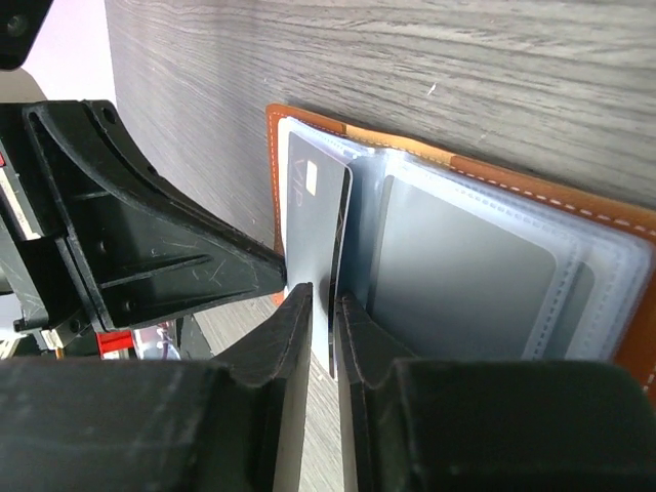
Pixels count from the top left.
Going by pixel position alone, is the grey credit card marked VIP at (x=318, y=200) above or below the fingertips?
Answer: Above.
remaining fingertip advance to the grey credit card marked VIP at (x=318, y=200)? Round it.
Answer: 2cm.
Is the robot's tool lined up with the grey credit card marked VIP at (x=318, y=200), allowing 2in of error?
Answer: Yes.
